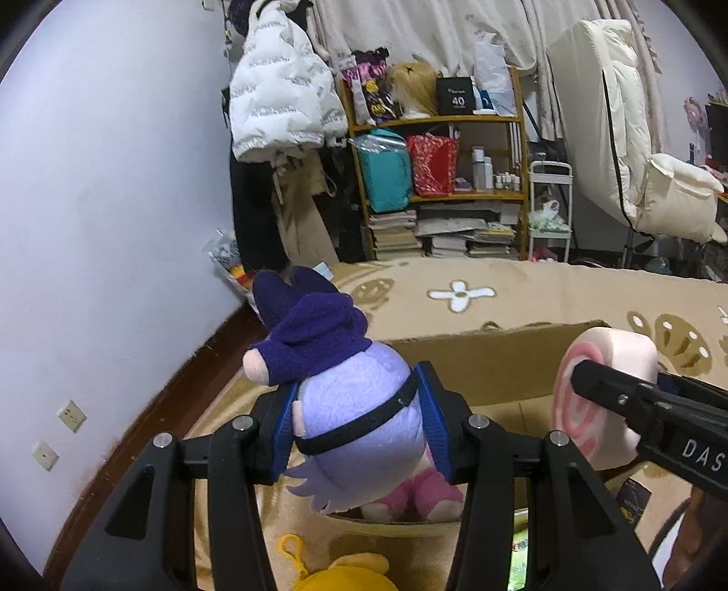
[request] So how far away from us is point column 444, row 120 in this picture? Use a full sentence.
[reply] In camera coordinates, point column 444, row 120 has a depth of 88.3cm.
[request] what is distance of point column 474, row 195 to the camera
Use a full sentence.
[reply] The depth of point column 474, row 195 is 101.5cm.
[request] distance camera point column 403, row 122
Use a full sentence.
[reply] Point column 403, row 122 lies at roughly 92.4cm from the camera.
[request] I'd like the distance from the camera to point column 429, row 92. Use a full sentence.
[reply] The camera sees point column 429, row 92 at a depth of 86.0cm.
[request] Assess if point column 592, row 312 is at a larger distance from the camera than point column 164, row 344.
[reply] no
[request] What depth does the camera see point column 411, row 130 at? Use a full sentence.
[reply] Relative to the camera, point column 411, row 130 sits at a depth of 96.3cm.
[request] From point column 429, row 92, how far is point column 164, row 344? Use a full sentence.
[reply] The distance of point column 429, row 92 from point column 164, row 344 is about 141.4cm.
